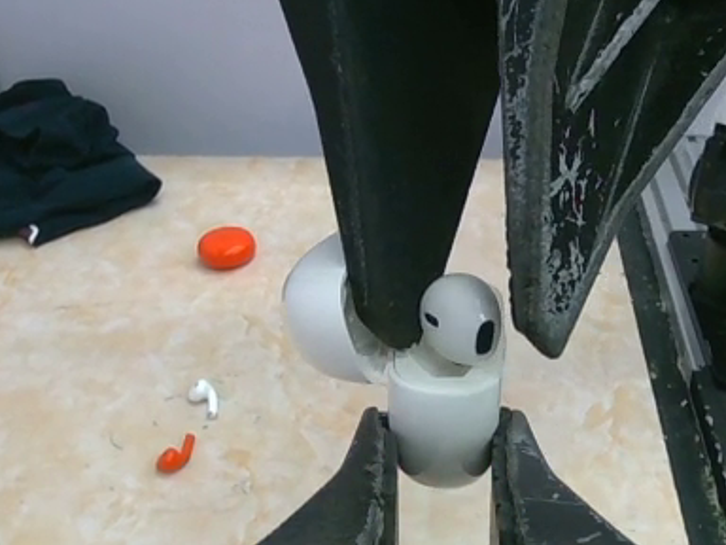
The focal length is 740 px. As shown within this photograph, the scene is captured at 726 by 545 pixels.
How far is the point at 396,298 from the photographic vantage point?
0.124 meters

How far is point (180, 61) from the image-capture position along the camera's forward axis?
0.842 metres

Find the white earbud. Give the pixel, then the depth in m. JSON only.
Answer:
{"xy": [464, 318], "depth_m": 0.122}

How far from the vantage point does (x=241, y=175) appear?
2.635ft

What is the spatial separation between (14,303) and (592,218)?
616mm

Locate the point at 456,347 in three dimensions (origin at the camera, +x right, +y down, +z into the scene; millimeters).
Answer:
(16, 12, 121)

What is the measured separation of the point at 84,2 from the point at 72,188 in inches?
8.68

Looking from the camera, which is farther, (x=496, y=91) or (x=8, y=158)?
(x=8, y=158)

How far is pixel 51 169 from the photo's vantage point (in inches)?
29.72

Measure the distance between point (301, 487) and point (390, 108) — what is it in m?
0.366

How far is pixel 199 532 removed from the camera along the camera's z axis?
43.2 centimetres

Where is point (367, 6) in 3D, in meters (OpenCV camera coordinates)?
(0.001, -0.041, 0.119)

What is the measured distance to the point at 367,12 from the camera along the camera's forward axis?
0.119 metres

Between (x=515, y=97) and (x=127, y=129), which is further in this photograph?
(x=127, y=129)

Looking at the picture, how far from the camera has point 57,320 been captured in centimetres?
61.6

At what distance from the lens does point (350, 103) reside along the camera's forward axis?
11.8cm

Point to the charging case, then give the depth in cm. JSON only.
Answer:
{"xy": [443, 409], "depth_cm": 11.9}

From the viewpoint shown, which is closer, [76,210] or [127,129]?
[76,210]

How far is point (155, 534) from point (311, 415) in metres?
0.123
